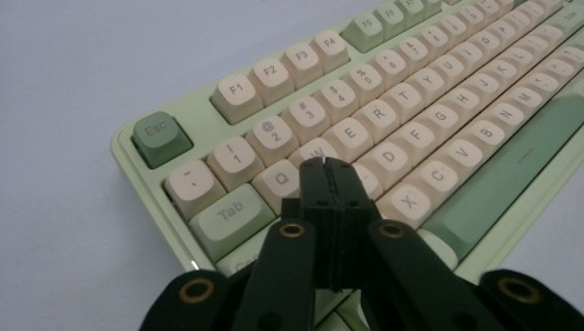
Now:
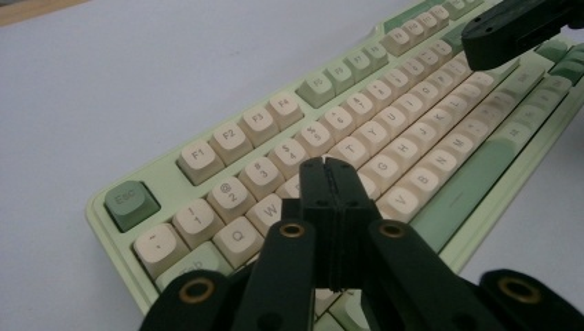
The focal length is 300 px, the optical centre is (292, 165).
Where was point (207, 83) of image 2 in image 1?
[236, 28]
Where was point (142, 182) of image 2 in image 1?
[173, 117]
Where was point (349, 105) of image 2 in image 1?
[401, 49]
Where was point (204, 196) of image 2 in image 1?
[243, 134]
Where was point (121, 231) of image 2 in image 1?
[151, 167]
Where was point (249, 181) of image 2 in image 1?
[294, 121]
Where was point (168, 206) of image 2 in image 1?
[203, 143]
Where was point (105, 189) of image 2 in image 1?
[133, 120]
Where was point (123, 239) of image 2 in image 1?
[152, 176]
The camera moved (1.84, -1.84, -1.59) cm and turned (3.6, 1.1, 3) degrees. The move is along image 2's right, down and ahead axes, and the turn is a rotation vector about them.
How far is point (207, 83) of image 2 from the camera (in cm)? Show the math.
Same point in image 1: (236, 28)
Lens distortion: small
Corrected for the turn = (236, 28) rotated by (-3.6, -1.1, -3) degrees = (225, 53)
Disparity in y = 53 - 83 = -30 px
Pixels from centre = 53 - 165 = -112 px
Depth = (focal length * move down - pixels from centre * move ahead) / disparity = (300 * (-1.84) - (-112) * (-1.59)) / (-30) = (-552 - 178.08) / (-30) = -730.08 / (-30) = 24.3 cm
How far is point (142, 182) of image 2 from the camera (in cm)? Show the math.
Same point in image 1: (173, 117)
Lens distortion: small
Corrected for the turn = (173, 117) rotated by (-3.6, -1.1, -3) degrees = (165, 142)
Disparity in y = 142 - 182 = -40 px
Pixels from centre = 142 - 165 = -23 px
Depth = (focal length * move down - pixels from centre * move ahead) / disparity = (300 * (-1.84) - (-23) * (-1.59)) / (-40) = (-552 - 36.57) / (-40) = -588.57 / (-40) = 14.7 cm
